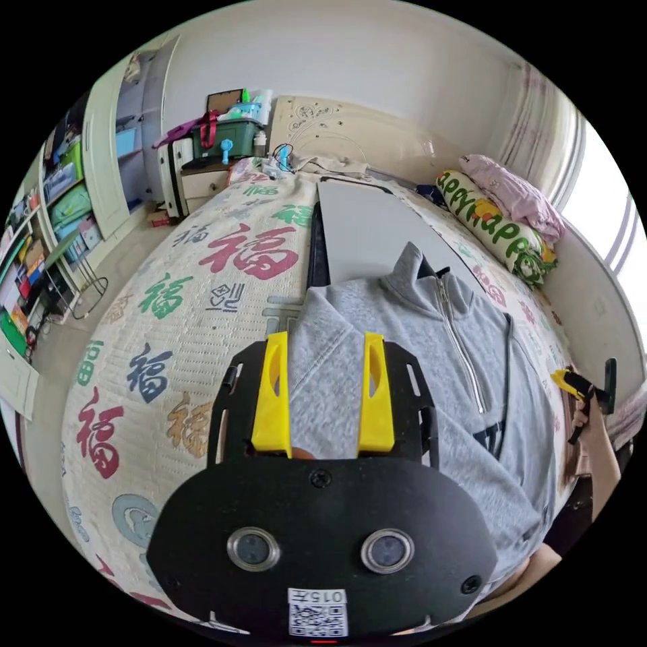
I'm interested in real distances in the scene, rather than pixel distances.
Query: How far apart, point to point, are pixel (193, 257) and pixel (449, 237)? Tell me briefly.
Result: Straight line: 103.8 cm.
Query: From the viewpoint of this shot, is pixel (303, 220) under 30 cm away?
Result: no
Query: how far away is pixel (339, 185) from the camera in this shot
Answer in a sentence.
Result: That's 88.4 cm.
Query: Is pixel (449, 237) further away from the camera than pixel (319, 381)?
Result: yes
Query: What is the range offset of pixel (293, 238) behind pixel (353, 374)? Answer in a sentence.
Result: I'd say 21.3 cm.
